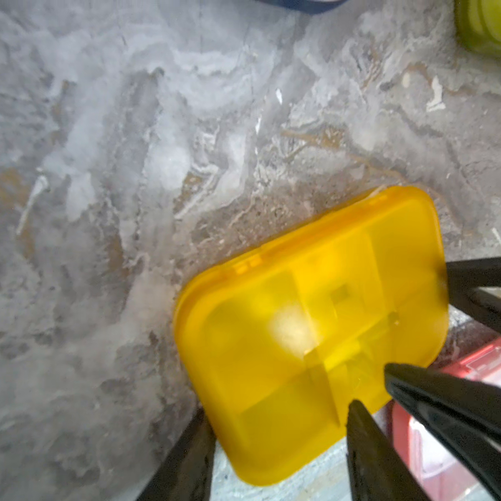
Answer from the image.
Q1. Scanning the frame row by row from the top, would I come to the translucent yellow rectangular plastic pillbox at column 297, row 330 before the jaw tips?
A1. yes

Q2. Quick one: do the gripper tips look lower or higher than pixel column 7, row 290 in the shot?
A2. lower

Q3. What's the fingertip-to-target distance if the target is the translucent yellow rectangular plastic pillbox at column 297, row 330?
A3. 0.034 m

